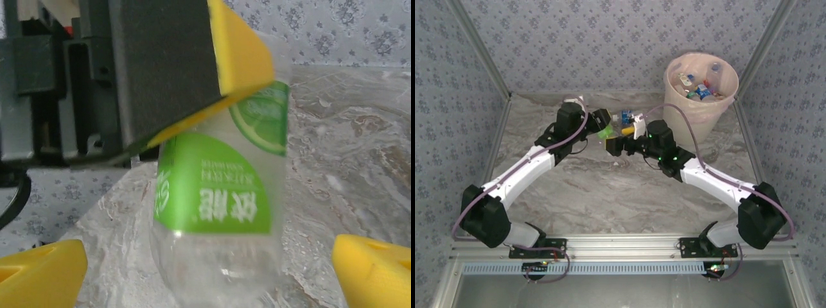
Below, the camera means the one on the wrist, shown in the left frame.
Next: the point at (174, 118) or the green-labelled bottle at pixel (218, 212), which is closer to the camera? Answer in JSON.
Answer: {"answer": "point at (174, 118)"}
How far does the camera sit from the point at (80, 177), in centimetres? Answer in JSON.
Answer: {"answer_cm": 62.9}
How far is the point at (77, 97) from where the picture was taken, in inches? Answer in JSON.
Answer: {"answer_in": 3.4}
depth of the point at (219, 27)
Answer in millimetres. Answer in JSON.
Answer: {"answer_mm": 82}
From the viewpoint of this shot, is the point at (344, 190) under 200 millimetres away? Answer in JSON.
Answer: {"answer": false}
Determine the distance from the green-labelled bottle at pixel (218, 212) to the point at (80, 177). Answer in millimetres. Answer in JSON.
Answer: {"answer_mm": 618}
